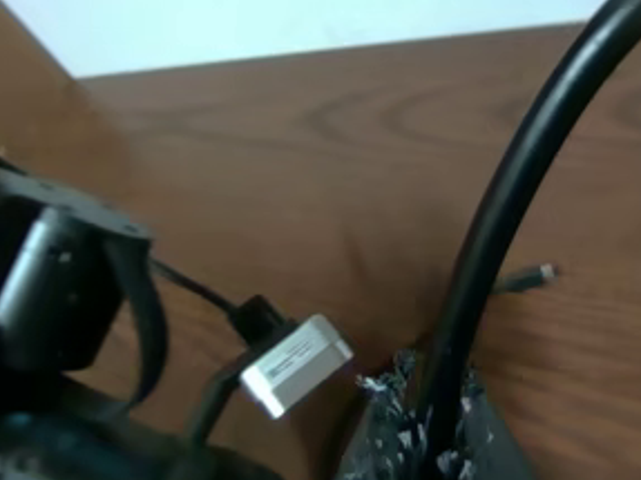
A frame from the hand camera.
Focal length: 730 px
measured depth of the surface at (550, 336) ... 0.398 meters
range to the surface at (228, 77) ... 0.818 meters
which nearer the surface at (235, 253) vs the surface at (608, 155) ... the surface at (608, 155)
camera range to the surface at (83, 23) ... 0.924 meters
